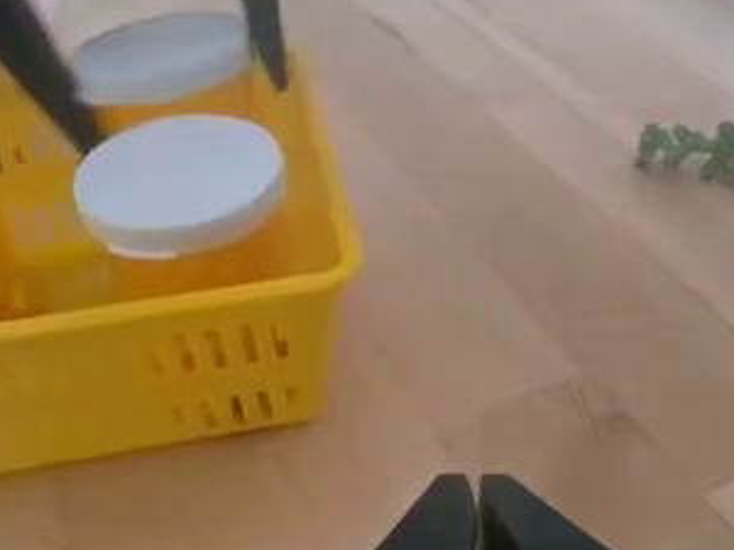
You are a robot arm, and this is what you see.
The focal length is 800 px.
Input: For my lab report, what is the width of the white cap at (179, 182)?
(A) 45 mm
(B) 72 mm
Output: (A) 45 mm
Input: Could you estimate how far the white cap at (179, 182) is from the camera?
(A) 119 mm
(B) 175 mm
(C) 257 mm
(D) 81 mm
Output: (B) 175 mm
